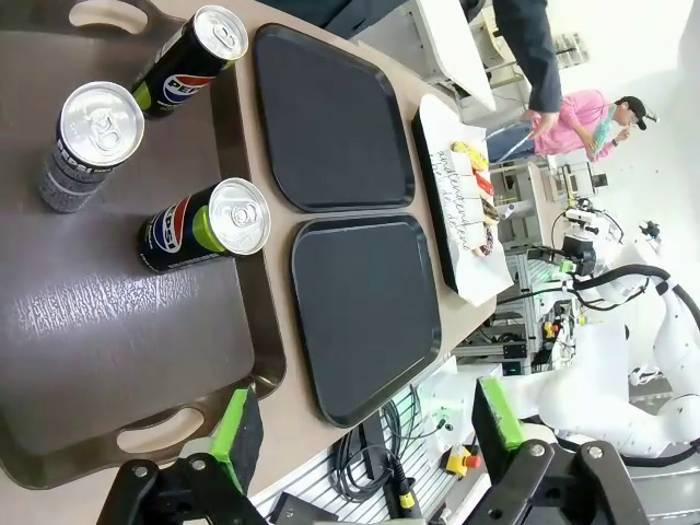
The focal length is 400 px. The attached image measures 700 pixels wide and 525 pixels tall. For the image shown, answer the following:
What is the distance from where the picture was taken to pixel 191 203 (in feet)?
0.821

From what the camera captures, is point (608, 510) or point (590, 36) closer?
point (608, 510)

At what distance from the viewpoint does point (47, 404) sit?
222 mm

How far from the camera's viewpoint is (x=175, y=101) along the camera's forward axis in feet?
0.963

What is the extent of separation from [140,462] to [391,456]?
791mm

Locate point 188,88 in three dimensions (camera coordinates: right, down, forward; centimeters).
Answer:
(-12.9, -14.4, 27.8)

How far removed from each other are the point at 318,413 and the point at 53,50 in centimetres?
47.6

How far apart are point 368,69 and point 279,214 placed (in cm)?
36.5

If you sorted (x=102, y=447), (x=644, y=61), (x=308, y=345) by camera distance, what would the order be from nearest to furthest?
(x=102, y=447)
(x=308, y=345)
(x=644, y=61)

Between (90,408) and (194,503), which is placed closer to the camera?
(194,503)

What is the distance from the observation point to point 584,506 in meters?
0.076

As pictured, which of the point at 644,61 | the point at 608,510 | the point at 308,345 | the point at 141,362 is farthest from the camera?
the point at 644,61

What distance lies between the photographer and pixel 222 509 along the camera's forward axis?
8.1cm

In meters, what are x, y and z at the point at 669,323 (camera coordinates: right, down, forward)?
(0.688, 0.119, 0.647)

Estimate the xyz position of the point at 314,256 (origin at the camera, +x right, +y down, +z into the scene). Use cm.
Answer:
(-4.2, -1.3, 47.8)

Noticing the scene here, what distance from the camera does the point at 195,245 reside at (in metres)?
0.251

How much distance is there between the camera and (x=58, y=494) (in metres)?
0.211

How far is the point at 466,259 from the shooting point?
77.2 centimetres

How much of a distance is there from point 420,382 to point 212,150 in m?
0.758

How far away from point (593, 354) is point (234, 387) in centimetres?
248.9

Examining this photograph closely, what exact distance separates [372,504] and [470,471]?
0.477m

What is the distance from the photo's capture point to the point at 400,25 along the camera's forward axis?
2.179 metres

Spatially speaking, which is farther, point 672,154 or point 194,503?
point 672,154
